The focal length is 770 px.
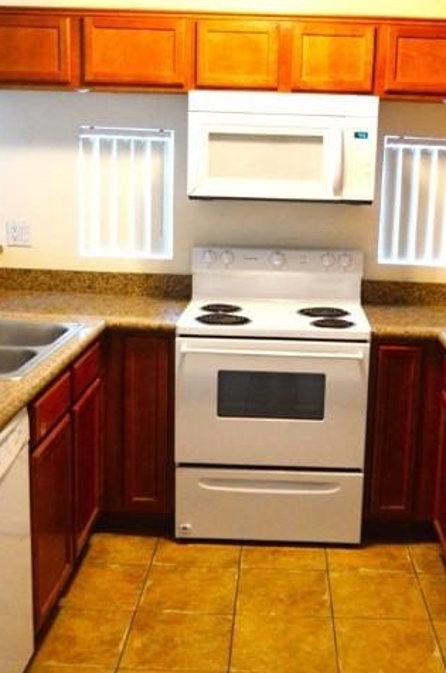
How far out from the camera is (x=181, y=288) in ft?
11.9

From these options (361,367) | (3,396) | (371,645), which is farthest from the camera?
(361,367)

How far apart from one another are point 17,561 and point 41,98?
2.19m

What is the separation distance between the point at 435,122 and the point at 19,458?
236 cm

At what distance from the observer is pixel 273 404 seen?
3.08m

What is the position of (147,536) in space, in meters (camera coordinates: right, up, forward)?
(-0.31, -0.84, 3.31)

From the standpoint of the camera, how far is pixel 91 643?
255cm

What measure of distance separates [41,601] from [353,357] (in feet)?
4.59

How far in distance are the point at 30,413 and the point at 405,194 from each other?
207 cm

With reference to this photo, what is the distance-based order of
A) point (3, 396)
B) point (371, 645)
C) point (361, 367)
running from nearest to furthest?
point (3, 396) < point (371, 645) < point (361, 367)

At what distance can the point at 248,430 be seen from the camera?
3088 millimetres

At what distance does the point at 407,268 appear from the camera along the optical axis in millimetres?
3547

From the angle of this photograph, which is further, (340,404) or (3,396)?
(340,404)

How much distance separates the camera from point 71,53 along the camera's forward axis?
314 cm

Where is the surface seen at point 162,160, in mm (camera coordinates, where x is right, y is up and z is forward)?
(-278, 807, 3544)

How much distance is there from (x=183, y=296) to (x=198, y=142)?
2.62 ft

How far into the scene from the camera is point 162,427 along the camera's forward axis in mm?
3194

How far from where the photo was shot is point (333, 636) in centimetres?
259

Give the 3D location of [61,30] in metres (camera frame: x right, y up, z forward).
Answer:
(-0.65, 1.24, 3.13)

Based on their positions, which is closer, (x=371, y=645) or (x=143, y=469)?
(x=371, y=645)

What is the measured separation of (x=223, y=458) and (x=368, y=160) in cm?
134

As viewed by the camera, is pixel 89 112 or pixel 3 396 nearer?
pixel 3 396

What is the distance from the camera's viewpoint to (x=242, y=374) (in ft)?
10.1
